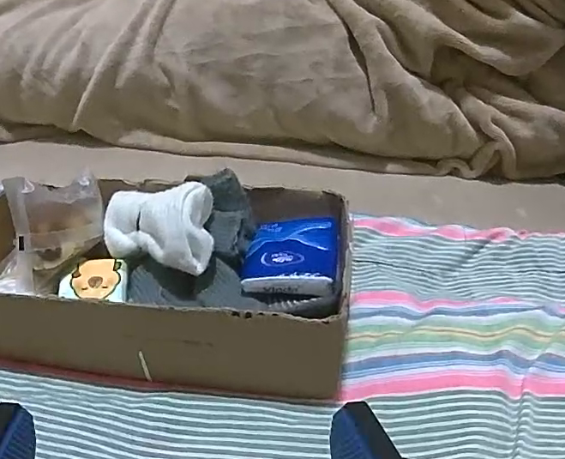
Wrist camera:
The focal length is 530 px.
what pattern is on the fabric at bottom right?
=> Multicoloured stripes
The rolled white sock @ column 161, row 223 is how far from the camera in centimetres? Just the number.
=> 31.1
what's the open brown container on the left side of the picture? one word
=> Box
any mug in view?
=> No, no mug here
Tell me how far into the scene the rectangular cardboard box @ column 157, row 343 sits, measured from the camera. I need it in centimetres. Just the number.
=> 27.3
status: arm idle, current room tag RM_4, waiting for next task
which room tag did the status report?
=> The status reported room tag RM_4.
